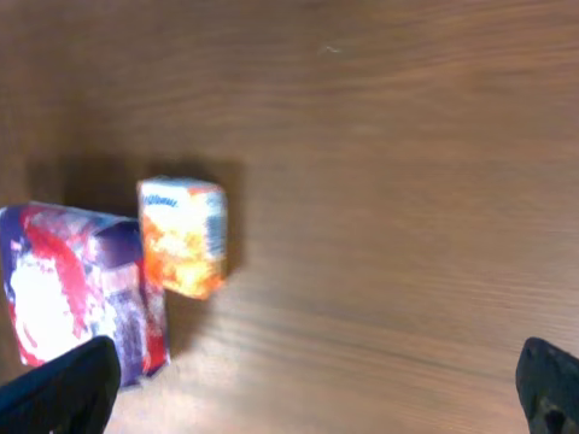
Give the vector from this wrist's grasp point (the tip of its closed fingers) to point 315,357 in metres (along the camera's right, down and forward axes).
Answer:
(0.012, 0.059, 0.165)

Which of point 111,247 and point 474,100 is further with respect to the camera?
point 111,247

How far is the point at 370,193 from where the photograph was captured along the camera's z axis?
0.219 metres

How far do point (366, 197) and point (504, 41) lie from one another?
10.1 centimetres

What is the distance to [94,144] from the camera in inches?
12.58

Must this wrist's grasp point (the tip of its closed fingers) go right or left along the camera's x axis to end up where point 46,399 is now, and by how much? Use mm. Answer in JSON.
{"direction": "left", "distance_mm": 51}

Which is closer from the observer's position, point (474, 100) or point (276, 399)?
point (474, 100)

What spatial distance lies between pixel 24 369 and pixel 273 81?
436 mm

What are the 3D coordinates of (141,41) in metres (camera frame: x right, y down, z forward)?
(-0.101, -0.121, 0.275)

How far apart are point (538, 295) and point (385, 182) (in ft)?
0.316

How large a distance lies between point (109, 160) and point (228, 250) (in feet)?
0.413

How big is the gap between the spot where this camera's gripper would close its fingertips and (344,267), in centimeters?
14.4

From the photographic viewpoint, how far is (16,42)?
34.0 centimetres

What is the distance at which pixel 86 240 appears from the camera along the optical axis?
261mm

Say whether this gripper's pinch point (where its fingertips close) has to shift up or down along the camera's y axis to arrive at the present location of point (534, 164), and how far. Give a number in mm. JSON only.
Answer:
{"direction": "up", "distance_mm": 59}

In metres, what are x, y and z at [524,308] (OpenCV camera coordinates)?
(0.120, 0.047, 0.192)

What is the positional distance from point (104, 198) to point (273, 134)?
0.169 meters

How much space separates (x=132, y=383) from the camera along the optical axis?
0.295m

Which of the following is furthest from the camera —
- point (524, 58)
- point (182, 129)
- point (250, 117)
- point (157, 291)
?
point (157, 291)

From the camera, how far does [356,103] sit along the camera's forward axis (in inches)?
8.36

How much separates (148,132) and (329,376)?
21.3cm

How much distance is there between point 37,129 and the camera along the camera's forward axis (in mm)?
350

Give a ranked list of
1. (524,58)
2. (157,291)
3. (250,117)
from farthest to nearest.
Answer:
(157,291)
(250,117)
(524,58)

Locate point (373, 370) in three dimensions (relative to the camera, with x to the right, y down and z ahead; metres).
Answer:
(0.053, 0.096, 0.241)

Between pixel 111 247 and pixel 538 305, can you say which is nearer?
pixel 538 305

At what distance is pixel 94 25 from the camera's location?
0.293m

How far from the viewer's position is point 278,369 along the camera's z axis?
277mm
